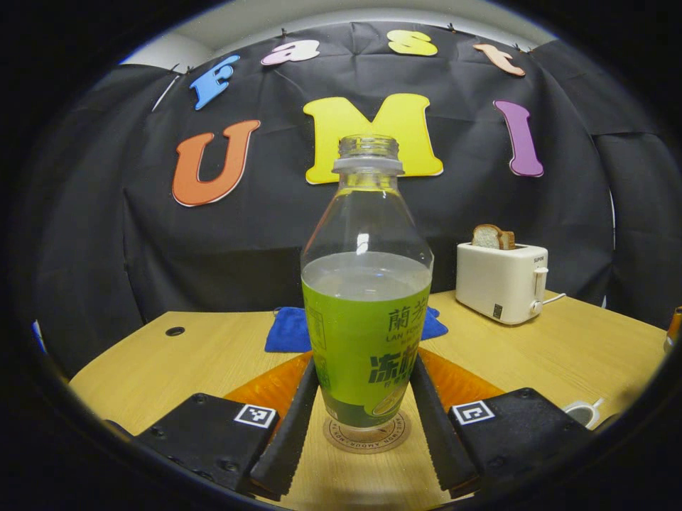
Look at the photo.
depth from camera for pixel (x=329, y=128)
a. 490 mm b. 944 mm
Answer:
a. 490 mm
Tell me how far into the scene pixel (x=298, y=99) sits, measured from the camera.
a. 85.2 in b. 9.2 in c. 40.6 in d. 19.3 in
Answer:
d. 19.3 in
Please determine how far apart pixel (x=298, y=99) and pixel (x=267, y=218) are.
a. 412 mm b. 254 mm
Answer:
a. 412 mm
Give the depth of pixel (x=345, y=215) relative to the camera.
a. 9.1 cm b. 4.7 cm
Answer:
a. 9.1 cm
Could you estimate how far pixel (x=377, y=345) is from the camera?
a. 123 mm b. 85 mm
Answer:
b. 85 mm
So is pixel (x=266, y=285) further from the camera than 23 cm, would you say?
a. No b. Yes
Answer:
b. Yes
